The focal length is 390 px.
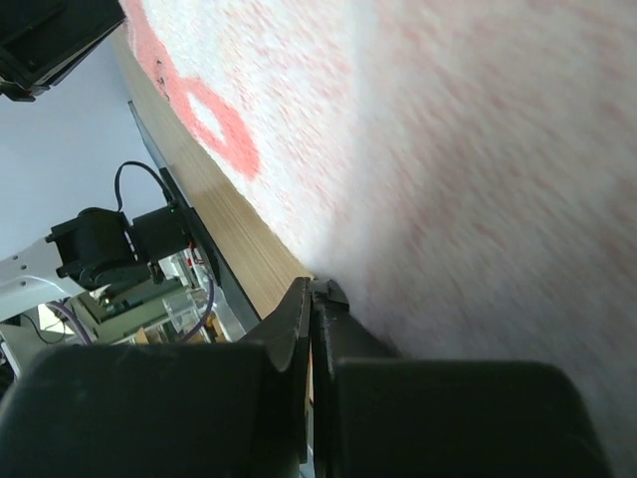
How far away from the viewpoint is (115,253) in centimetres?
44.6

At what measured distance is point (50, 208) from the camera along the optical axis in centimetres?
71.1

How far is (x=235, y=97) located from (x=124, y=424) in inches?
4.70

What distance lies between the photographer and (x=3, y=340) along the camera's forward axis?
68.6 cm

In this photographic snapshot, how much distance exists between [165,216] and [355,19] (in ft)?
1.547

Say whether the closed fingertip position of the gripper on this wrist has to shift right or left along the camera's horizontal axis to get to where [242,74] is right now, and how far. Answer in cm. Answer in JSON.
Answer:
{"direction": "left", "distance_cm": 2.1}

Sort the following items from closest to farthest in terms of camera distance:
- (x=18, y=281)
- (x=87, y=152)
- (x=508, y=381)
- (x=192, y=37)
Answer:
(x=508, y=381) → (x=192, y=37) → (x=18, y=281) → (x=87, y=152)

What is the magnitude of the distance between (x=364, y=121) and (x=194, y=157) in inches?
10.07

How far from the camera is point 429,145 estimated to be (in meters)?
0.066

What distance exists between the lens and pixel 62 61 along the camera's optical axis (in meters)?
0.254

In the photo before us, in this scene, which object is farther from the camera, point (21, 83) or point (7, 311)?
point (7, 311)

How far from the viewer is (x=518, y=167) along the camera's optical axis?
5.3cm

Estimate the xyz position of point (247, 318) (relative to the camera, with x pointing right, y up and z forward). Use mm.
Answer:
(-75, -83, 404)

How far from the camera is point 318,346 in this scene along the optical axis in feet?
0.271

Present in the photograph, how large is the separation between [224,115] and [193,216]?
1.134 ft

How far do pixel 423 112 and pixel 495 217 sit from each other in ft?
0.067

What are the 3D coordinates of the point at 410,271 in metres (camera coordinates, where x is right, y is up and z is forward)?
(0.020, -0.007, 0.085)

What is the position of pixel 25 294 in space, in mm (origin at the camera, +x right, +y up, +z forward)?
(-322, -61, 422)

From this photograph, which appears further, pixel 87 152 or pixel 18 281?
pixel 87 152

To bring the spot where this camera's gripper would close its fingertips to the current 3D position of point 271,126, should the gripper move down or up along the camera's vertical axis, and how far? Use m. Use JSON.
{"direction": "up", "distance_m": 0.051}

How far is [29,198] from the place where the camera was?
682 millimetres

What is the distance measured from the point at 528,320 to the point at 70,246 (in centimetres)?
49.0

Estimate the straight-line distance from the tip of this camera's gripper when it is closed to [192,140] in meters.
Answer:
0.186

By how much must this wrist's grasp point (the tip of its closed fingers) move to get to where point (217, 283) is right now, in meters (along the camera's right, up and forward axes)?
(-0.124, -0.037, 0.331)

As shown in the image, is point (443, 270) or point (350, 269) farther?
point (350, 269)

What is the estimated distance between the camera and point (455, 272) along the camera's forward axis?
0.073 metres

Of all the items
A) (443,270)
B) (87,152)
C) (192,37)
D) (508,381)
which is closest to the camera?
(508,381)
